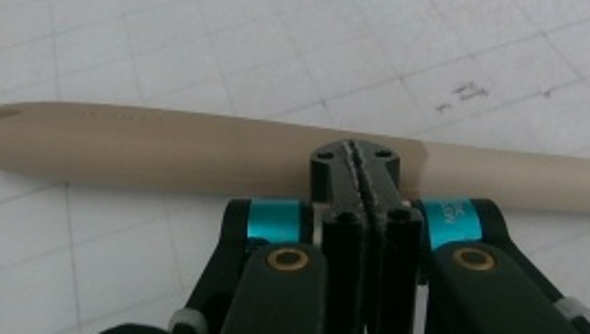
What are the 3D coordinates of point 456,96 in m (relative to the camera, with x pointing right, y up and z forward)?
(0.045, 0.020, 0.132)

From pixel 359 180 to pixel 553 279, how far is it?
56 millimetres

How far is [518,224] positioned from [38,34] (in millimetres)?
154

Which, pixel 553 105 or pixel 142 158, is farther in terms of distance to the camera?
pixel 553 105

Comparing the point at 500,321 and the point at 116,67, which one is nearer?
the point at 500,321

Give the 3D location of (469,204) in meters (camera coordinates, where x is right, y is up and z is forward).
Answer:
(0.028, -0.006, 0.076)

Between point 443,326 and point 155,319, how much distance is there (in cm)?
6.6

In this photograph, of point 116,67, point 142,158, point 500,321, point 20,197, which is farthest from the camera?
point 116,67

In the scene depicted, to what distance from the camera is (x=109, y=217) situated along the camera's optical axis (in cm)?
12.0

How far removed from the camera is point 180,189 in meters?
0.115

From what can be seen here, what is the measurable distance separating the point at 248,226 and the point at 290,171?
0.084 ft

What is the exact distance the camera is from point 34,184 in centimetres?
12.7

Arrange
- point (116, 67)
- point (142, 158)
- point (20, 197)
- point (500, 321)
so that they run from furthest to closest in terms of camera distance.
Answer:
1. point (116, 67)
2. point (20, 197)
3. point (142, 158)
4. point (500, 321)

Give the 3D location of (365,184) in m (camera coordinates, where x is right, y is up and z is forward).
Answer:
(0.012, -0.003, 0.080)

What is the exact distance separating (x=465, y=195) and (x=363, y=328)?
3.9 cm

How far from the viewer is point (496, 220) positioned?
0.075m

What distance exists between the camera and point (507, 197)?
0.324 feet

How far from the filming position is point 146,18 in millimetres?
157

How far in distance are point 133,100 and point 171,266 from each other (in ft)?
0.176

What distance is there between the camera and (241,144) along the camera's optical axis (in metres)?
0.098

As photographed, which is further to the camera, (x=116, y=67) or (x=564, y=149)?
(x=116, y=67)

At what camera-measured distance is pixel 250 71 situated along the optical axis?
14.2cm

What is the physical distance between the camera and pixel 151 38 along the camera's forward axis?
0.153m
